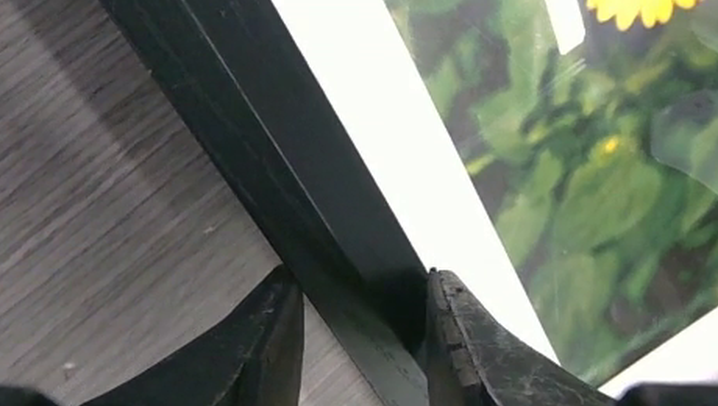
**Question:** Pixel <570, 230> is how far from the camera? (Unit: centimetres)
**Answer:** about 19.7 cm

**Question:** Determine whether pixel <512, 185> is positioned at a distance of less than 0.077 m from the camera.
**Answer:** no

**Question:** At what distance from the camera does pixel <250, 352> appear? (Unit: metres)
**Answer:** about 0.092 m

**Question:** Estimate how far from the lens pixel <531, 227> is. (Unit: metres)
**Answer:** about 0.191 m

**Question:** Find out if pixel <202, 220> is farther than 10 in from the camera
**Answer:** no

